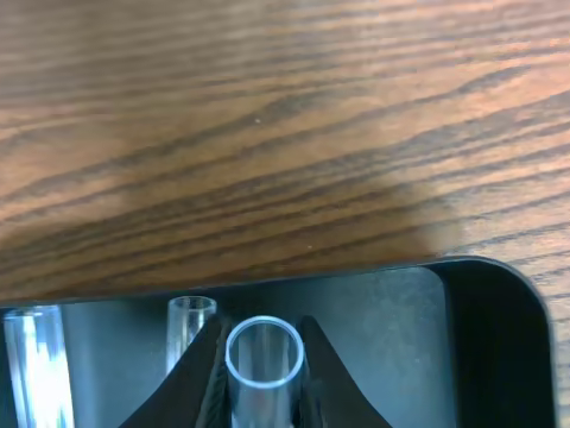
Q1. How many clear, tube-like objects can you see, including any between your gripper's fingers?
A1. Three clear objects

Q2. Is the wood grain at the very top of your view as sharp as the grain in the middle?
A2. No, the grain at the very top looks blurrier than the grain in the middle.

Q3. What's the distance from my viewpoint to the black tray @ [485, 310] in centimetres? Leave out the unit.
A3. 12.9

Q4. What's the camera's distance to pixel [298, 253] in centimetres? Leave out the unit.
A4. 14.5

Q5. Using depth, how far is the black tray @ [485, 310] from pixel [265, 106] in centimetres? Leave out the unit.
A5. 10.4

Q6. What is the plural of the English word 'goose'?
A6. It is 'geese'

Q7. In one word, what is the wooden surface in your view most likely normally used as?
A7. Table

